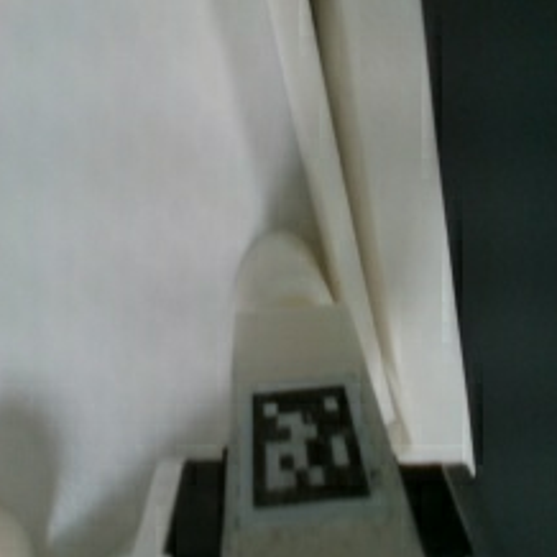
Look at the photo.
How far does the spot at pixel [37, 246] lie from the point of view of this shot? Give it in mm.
It's 127 mm away.

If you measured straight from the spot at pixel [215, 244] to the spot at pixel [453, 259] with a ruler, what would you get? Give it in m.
~0.090 m

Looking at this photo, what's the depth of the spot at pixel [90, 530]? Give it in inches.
Depth: 5.8 in.

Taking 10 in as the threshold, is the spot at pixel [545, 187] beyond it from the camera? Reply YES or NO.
NO

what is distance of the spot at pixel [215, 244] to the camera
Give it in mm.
Depth: 136 mm.

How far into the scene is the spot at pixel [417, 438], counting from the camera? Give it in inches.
Estimated at 5.2 in.

